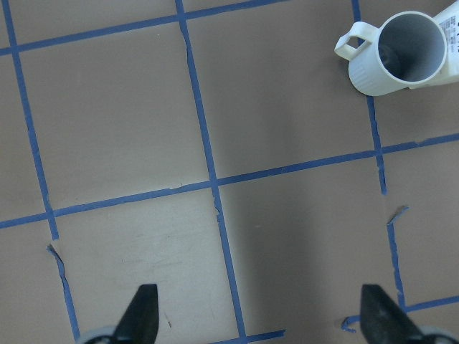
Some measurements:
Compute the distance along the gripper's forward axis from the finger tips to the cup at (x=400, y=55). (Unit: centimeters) 31.5
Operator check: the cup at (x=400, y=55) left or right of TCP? right
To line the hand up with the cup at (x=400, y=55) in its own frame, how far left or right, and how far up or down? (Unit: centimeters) right 22.0 and up 18.7
